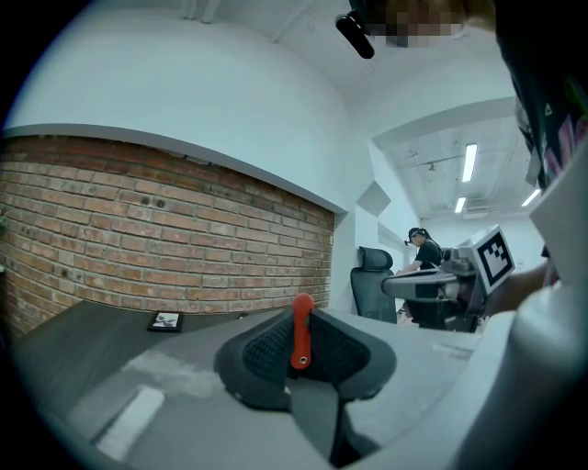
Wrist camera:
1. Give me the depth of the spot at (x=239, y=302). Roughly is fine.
23 inches
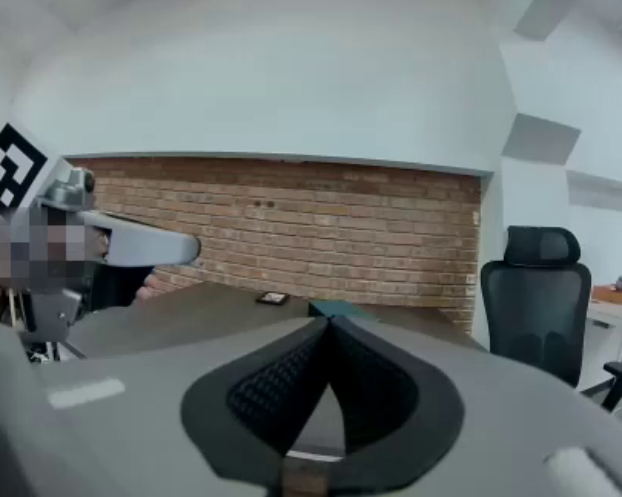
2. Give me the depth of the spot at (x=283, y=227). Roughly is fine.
44 inches
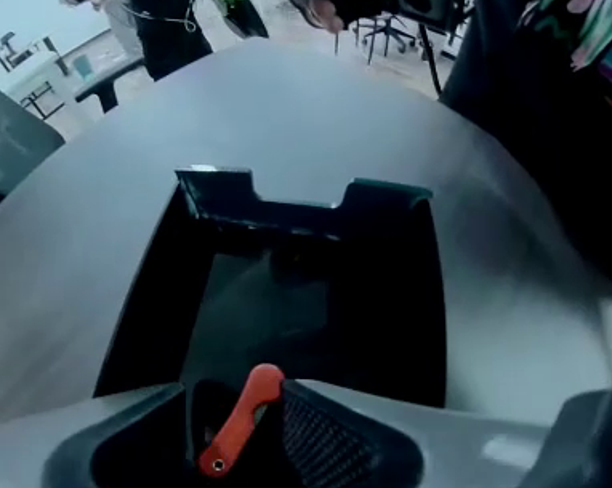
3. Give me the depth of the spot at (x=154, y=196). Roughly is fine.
6 inches
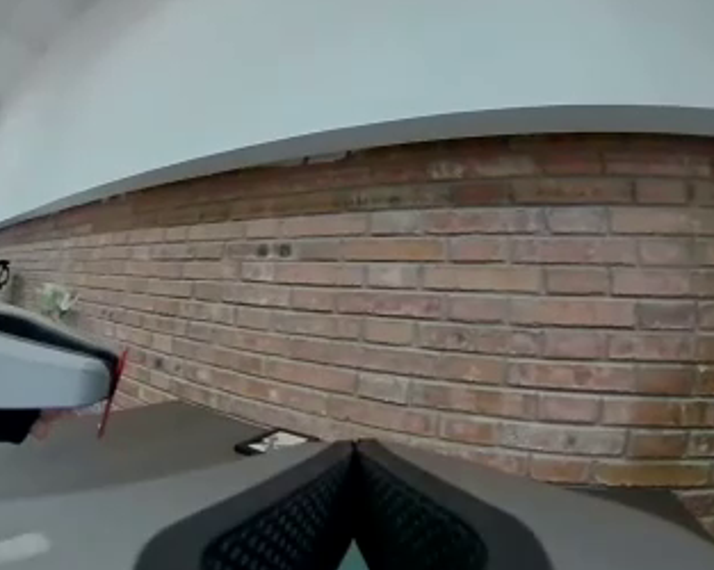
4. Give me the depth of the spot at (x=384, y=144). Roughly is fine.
27 inches
